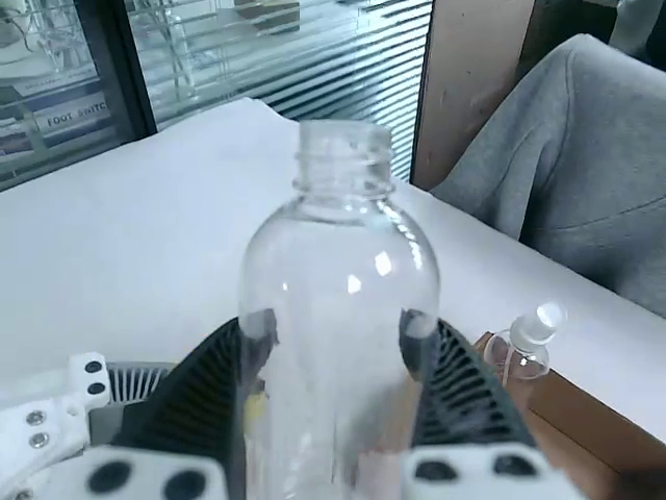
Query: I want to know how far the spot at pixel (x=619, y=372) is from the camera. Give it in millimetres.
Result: It's 447 millimetres away.
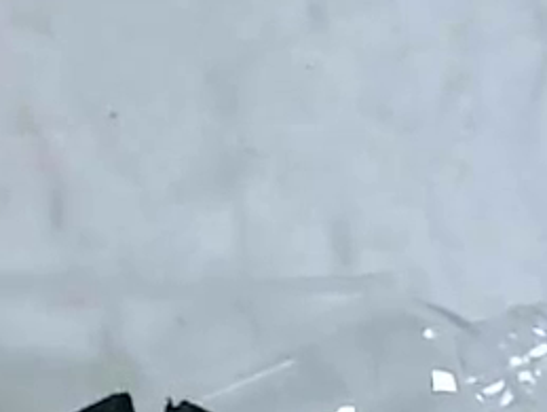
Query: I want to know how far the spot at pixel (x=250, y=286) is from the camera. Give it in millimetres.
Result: It's 231 millimetres away.
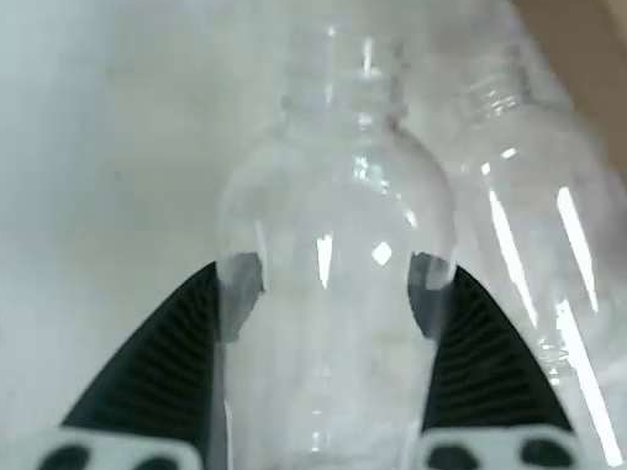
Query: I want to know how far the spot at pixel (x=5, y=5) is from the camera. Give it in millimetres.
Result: It's 153 millimetres away.
